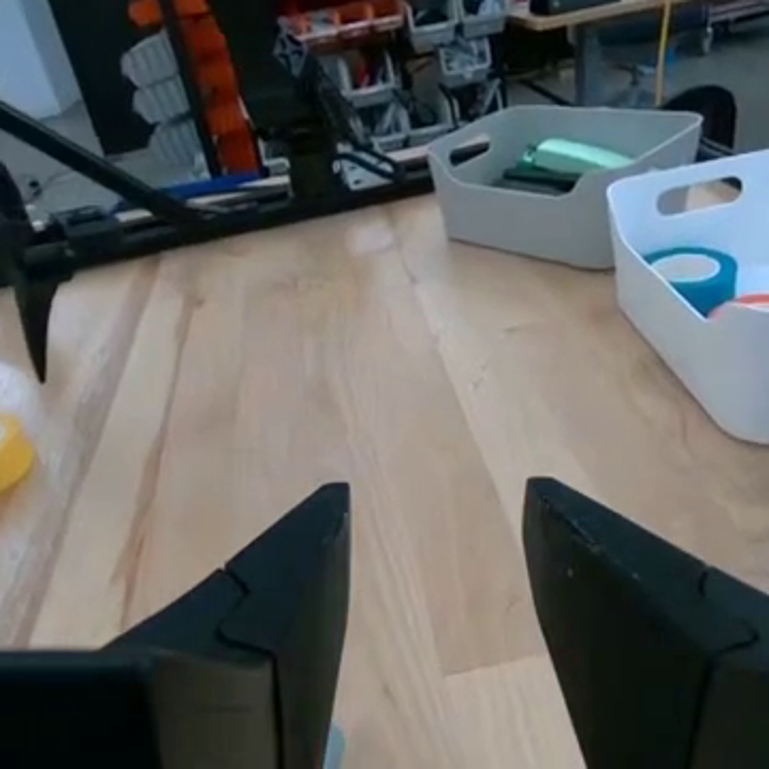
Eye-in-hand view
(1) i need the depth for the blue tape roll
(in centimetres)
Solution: 43.7
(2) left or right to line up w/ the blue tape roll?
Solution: right
